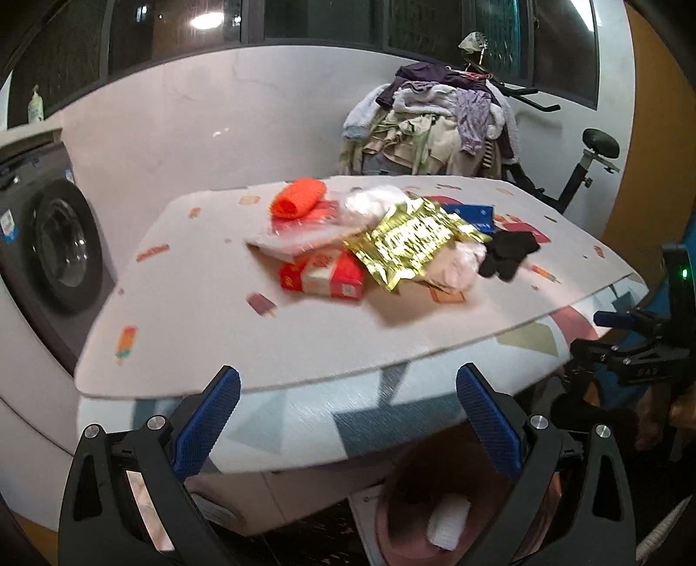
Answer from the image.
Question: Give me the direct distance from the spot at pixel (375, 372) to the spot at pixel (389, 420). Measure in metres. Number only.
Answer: 0.043

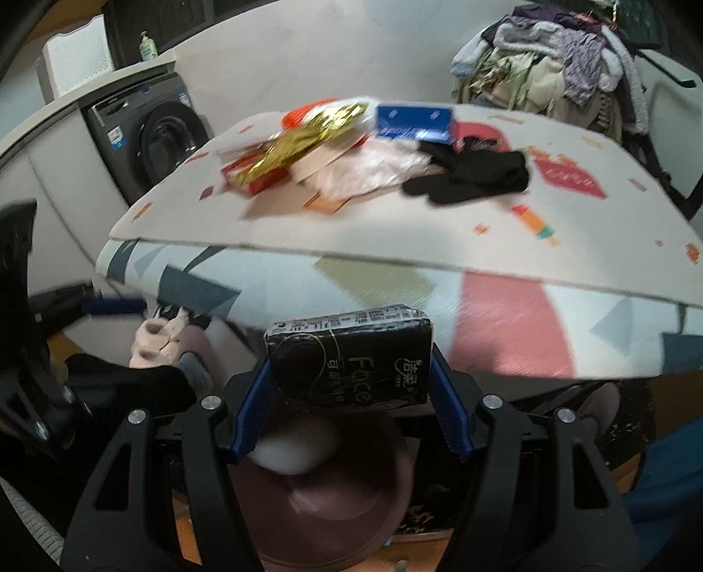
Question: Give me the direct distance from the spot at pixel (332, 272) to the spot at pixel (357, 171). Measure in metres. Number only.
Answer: 0.101

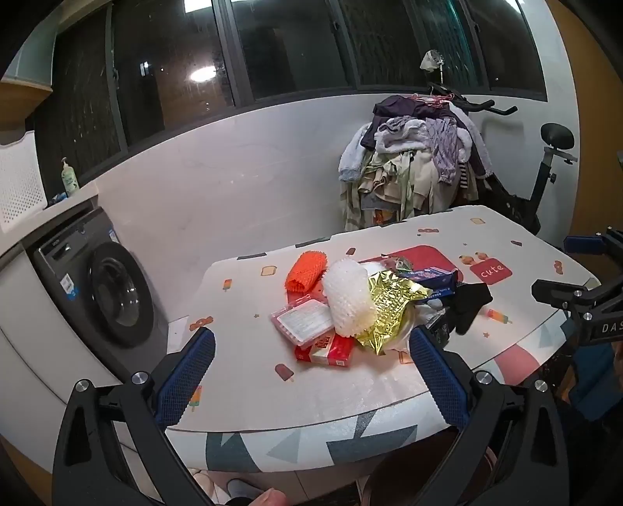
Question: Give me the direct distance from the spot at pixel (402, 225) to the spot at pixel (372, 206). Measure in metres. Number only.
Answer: 0.432

